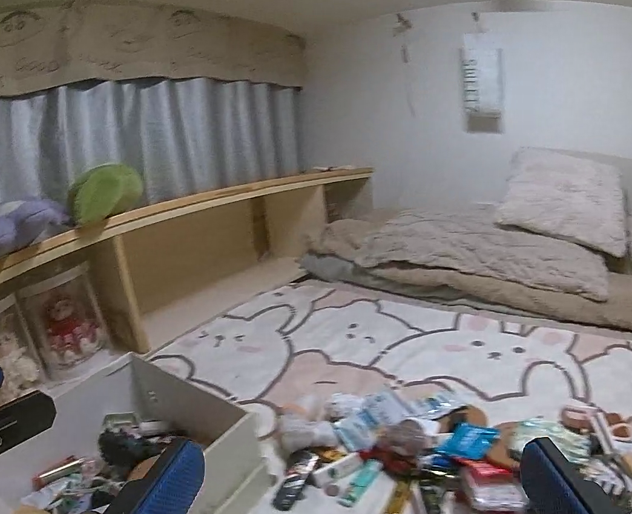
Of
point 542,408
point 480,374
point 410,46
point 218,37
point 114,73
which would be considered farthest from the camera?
point 410,46

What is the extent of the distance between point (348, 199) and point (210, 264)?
627 millimetres

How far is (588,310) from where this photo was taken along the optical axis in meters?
0.684

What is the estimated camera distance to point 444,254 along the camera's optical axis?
0.899m

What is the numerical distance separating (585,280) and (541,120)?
0.604 m

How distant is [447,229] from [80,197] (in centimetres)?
85.1

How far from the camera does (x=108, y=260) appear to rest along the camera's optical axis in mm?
661

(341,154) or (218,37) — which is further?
(341,154)

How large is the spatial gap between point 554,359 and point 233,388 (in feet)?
1.934

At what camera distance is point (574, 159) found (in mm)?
910

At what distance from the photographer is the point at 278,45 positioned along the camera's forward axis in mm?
1340

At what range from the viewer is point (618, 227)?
0.759 m

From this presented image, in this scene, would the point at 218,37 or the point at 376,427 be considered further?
the point at 218,37

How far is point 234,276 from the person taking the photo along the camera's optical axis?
116.9 cm

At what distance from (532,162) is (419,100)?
0.482 meters

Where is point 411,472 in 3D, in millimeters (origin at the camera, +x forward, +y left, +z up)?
(384, -112, -257)

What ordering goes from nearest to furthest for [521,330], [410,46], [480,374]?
1. [480,374]
2. [521,330]
3. [410,46]

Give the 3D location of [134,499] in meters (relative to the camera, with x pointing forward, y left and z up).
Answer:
(0.069, 0.047, -0.054)

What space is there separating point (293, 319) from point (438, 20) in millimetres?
1153

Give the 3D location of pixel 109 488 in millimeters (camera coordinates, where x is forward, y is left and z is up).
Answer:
(343, 267, -261)

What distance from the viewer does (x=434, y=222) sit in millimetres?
977

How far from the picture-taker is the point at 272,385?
2.019 feet

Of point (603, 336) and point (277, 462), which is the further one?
point (603, 336)
